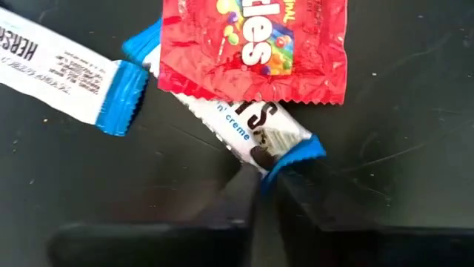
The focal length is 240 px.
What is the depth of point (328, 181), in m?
0.103
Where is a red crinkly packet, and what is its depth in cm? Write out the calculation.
Pixel: (250, 50)
Endpoints: (161, 51), (344, 51)
Size in the image = 344 - 161 = 183 px
Actual size: about 6.3 cm
Distance from the camera = focal length * actual size / size in the image = 240 * 6.3 / 183 = 8.3 cm
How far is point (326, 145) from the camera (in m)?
0.101
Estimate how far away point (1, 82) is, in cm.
9.9
